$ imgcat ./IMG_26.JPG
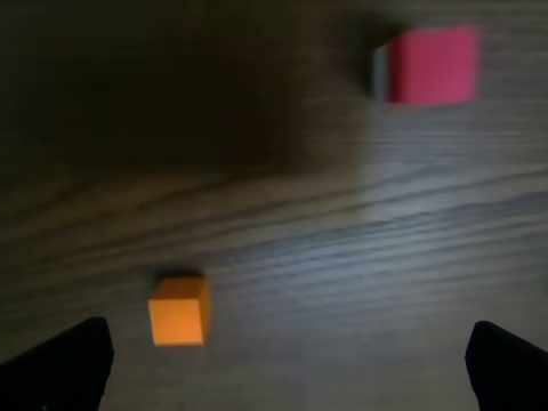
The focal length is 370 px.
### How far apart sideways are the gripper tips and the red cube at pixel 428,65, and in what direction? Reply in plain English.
4.9 centimeters right, roughly.

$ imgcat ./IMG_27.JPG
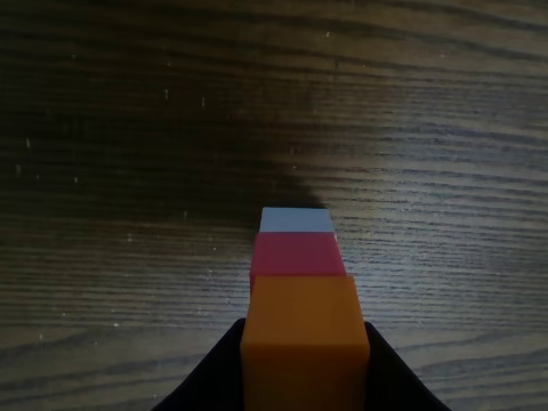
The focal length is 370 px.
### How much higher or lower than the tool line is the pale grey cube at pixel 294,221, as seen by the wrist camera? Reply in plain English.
You need 1.1 centimeters up.

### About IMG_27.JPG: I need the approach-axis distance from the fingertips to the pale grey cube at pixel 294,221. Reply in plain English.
Something like 4.6 centimeters.

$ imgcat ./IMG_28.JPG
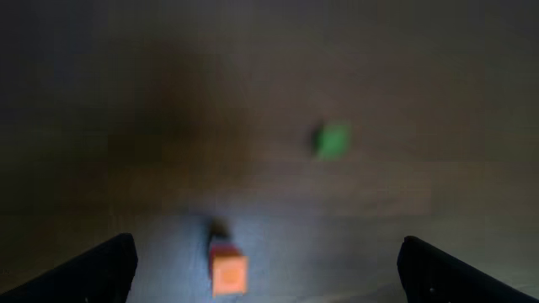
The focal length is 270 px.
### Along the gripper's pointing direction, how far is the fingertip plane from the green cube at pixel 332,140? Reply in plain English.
Close to 21.0 centimeters.

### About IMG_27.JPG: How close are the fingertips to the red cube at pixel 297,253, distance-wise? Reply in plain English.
About 2.5 centimeters from the red cube at pixel 297,253.

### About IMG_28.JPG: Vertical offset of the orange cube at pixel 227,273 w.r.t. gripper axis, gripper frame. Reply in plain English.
Go 12.0 centimeters down.

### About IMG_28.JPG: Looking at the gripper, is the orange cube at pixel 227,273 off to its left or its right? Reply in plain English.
Left.

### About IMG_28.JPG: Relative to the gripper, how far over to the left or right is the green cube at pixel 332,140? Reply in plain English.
Should be 6.3 centimeters right.

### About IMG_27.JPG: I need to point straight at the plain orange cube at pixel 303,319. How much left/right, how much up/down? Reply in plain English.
Needs 0.2 centimeters right and 1.7 centimeters up to point at the plain orange cube at pixel 303,319.

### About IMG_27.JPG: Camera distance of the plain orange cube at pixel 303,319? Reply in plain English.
Roughly 8.0 centimeters.

